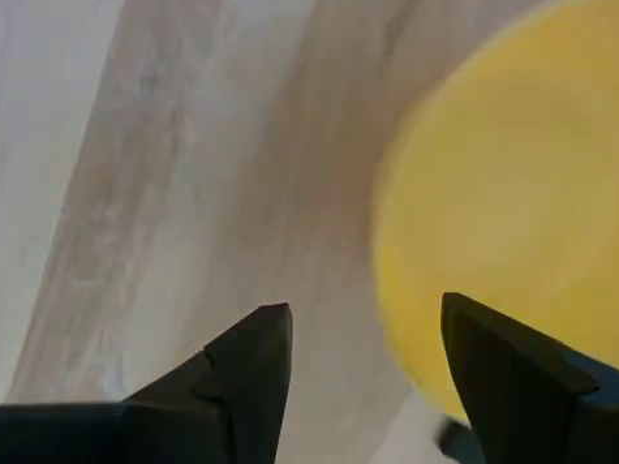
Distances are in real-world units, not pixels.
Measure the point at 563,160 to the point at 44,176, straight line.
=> Somewhere around 16.2 centimeters.
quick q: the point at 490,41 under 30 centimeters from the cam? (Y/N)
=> Y.
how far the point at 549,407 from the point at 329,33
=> About 10.5 centimeters, straight-line.
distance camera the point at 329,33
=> It's about 11.9 centimeters away.
